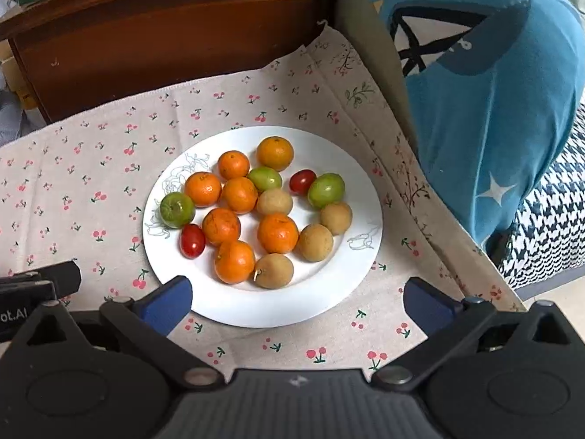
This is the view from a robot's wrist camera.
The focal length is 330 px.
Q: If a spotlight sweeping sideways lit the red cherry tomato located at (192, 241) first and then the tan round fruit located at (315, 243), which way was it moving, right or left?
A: Right
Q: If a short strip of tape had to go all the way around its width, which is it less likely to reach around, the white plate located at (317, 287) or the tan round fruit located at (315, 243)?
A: The white plate
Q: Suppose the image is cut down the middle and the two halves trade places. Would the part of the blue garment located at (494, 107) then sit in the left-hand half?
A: Yes
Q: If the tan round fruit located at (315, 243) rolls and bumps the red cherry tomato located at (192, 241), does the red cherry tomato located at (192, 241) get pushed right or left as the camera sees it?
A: Left
